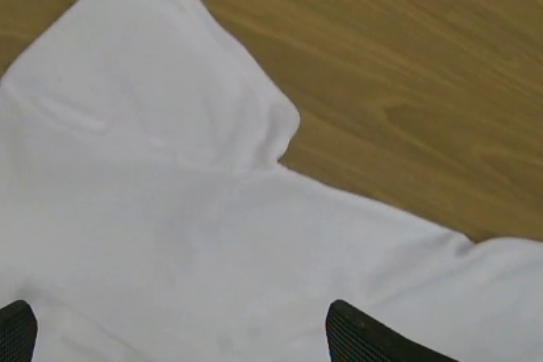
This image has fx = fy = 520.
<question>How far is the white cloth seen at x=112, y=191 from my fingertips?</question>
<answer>It's 0.195 m.</answer>
